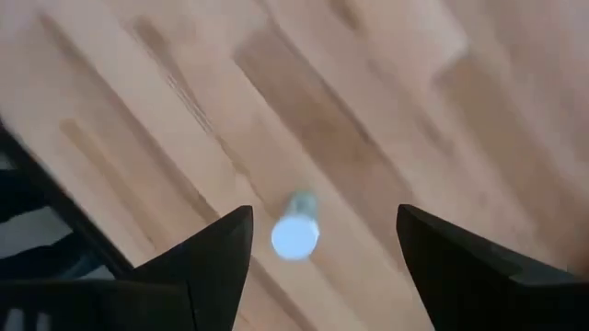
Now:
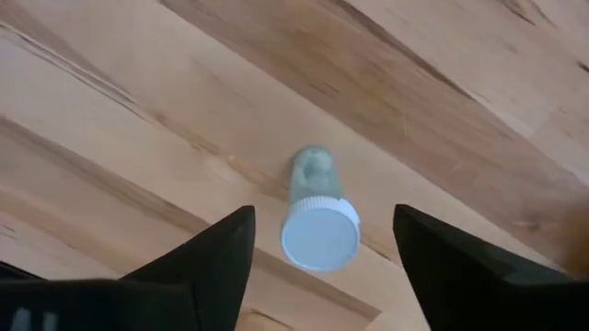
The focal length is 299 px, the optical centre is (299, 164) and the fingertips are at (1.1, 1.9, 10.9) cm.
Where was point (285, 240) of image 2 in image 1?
[273, 238]
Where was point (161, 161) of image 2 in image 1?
[209, 168]
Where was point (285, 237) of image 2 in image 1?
[274, 236]
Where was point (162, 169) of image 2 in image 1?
[207, 173]
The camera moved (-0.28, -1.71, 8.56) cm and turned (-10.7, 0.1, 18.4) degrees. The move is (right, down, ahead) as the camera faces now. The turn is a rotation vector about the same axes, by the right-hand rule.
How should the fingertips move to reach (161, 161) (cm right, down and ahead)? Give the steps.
Match in image 1: (209, 168)
Lens distortion: small
Corrected for the turn = (209, 168) rotated by (10.7, -0.1, -18.4) degrees = (205, 141)
Shift in x = 205 - 161 = 44 px
Pixels from centre = 205 - 299 = -94 px
Depth = (focal length · move right - pixels from centre · move ahead) / shift = (299 · (-0.28) - (-94) · 8.56) / 44 = (-83.72 - (-804.64)) / 44 = 720.92 / 44 = 16.4 cm
Right of the camera = (x - centre x) · depth / focal length = (161 - 299) · 16.4 / 299 = -7.6 cm
Down from the camera = (y - centre y) · depth / focal length = (161 - 164) · 16.4 / 299 = -0.2 cm
From the fingertips = (right, down, depth) - fingertips = (-7.6, -0.2, 16.4) - (1.1, 1.9, 10.9) = (-8.7, -2.1, 5.5) cm
Between the fingers? no
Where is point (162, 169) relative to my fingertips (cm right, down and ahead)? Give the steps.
Match in image 1: (207, 173)
Lens distortion: small
Corrected for the turn = (207, 173) rotated by (10.7, -0.1, -18.4) degrees = (205, 147)
Shift in x = 205 - 162 = 43 px
Pixels from centre = 205 - 299 = -94 px
Depth = (focal length · move right - pixels from centre · move ahead) / shift = (299 · (-0.28) - (-94) · 8.56) / 43 = (-83.72 - (-804.64)) / 43 = 720.92 / 43 = 16.8 cm
Right of the camera = (x - centre x) · depth / focal length = (162 - 299) · 16.8 / 299 = -7.7 cm
Down from the camera = (y - centre y) · depth / focal length = (169 - 164) · 16.8 / 299 = 0.3 cm
From the fingertips = (right, down, depth) - fingertips = (-7.7, 0.3, 16.8) - (1.1, 1.9, 10.9) = (-8.8, -1.6, 5.9) cm
Between the fingers? no
